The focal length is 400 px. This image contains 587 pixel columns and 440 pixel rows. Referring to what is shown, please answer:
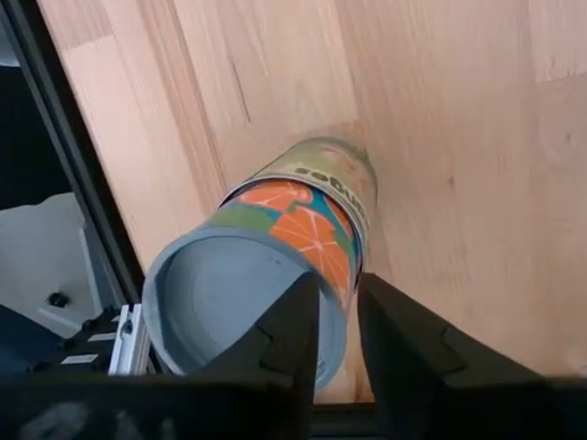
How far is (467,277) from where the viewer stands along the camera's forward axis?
0.820 ft

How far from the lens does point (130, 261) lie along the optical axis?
0.312 metres

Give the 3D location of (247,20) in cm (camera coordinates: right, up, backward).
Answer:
(-2.6, 11.6, -23.2)

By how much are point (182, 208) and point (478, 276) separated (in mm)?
204

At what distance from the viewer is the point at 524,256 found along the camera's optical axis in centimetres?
23.7

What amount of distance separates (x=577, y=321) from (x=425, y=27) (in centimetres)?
20.0

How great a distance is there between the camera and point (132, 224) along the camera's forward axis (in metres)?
0.300

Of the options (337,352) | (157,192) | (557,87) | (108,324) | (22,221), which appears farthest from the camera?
(22,221)

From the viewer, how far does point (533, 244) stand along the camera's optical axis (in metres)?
0.233

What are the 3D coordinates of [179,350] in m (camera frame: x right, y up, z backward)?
(-0.035, -0.041, -0.126)

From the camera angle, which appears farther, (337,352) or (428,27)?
(428,27)

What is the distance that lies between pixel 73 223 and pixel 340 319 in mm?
1546

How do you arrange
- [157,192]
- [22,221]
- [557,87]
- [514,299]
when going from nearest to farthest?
[557,87]
[514,299]
[157,192]
[22,221]

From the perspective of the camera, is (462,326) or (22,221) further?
(22,221)

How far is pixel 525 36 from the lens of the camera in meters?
0.200

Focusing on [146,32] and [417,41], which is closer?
[417,41]

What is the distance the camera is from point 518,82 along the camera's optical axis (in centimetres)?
20.7

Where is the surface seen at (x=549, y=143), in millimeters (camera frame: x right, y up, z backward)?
(141, 42, -214)

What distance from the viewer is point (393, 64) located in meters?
0.220

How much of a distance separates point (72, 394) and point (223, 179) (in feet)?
0.793

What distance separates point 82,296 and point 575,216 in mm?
1660

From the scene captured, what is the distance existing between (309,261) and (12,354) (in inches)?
39.21

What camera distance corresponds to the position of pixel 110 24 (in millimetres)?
253
